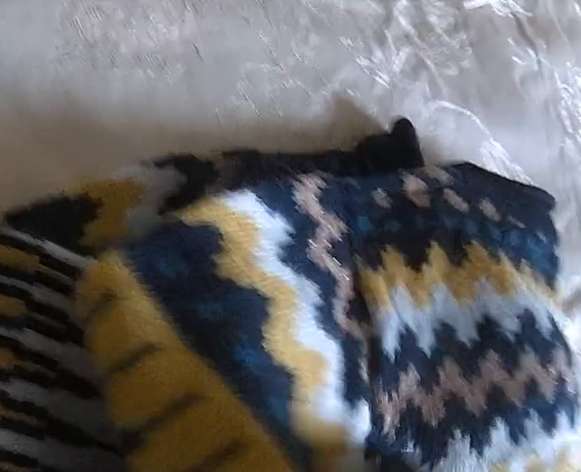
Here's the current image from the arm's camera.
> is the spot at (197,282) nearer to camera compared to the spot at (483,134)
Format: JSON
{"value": true}
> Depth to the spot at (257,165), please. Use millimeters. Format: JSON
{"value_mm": 188}
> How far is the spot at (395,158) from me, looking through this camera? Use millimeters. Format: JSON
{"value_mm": 220}
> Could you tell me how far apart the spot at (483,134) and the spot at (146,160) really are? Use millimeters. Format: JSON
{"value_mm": 177}
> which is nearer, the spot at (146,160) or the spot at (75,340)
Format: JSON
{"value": "spot at (75,340)"}
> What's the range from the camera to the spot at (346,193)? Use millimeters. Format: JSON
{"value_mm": 176}
